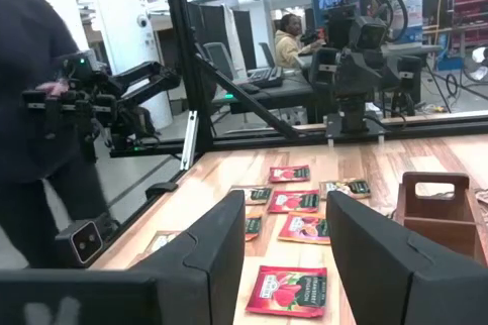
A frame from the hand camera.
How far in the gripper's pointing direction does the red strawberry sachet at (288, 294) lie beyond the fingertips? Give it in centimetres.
Approx. 16.0 cm.
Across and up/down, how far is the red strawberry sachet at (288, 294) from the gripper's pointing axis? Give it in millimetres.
23 mm right; 200 mm down.
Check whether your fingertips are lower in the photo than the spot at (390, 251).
No.
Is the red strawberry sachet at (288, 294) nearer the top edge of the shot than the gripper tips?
No.
